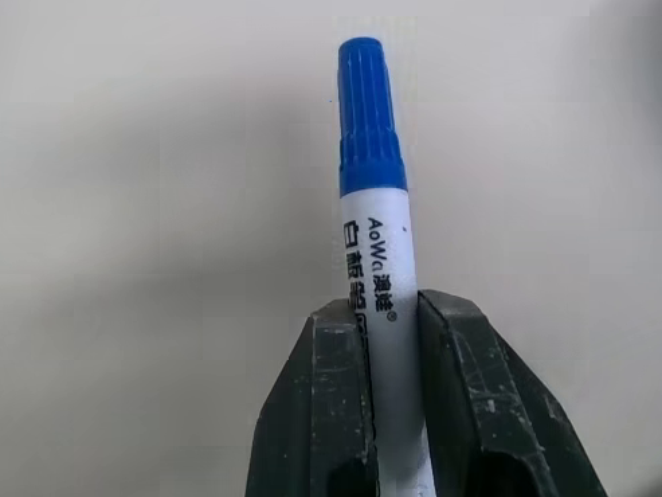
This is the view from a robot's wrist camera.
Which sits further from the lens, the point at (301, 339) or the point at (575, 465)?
the point at (301, 339)
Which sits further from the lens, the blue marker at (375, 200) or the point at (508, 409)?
the blue marker at (375, 200)
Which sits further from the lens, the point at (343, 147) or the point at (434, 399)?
the point at (343, 147)
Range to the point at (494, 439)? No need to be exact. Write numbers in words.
sixty-two millimetres
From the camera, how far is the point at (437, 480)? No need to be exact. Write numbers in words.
seventy-nine millimetres
